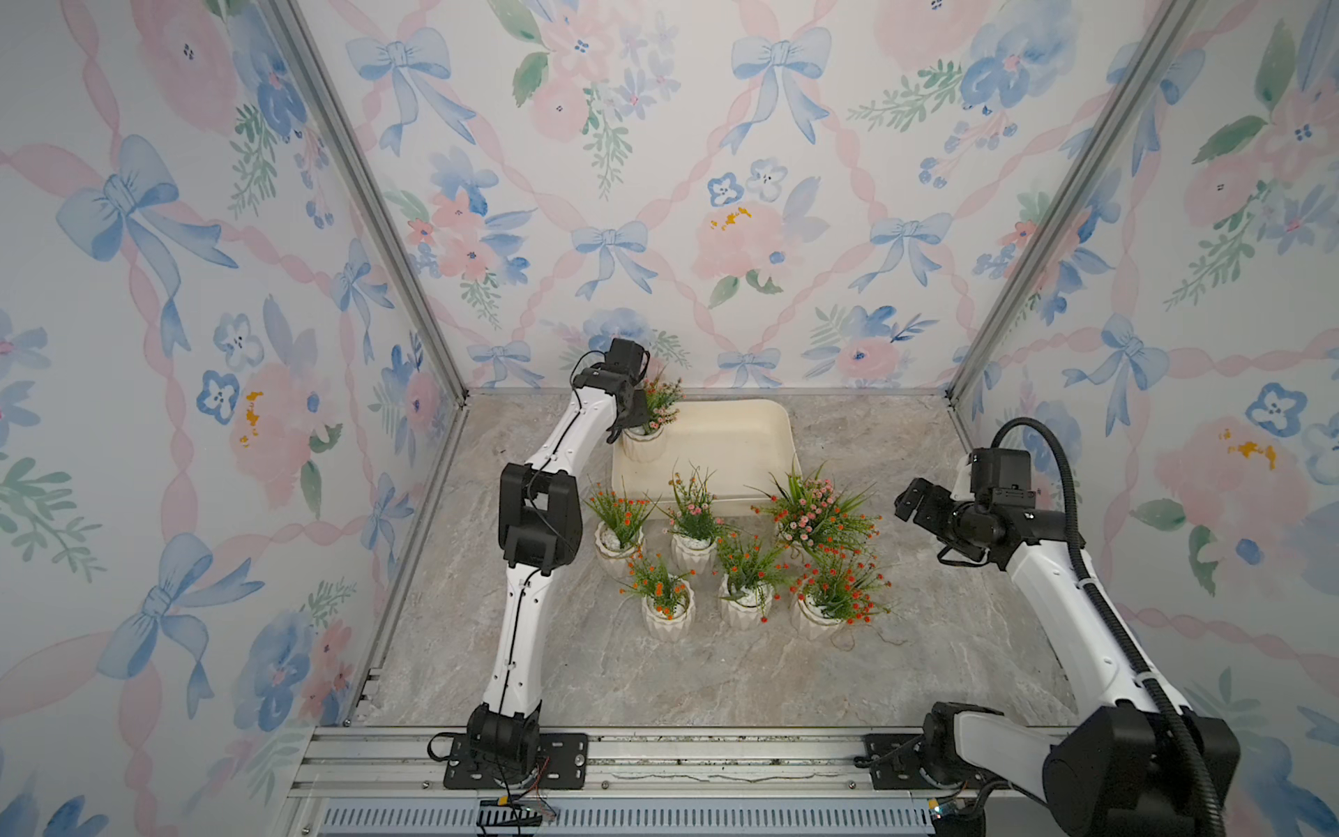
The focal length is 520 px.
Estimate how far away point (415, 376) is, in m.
1.091
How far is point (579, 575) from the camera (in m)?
0.946
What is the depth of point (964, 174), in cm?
88.6
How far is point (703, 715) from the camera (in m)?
0.801
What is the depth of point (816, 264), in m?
1.018
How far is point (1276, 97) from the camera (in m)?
0.601
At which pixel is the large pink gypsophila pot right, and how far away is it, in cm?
(810, 514), 85.1 cm
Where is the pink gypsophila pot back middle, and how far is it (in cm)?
(692, 523), 88.4 cm
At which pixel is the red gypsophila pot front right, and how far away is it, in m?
(839, 586), 0.775 m
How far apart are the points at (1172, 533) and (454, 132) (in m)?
1.216
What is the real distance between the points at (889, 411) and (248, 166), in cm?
120.2
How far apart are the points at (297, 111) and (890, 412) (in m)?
1.207
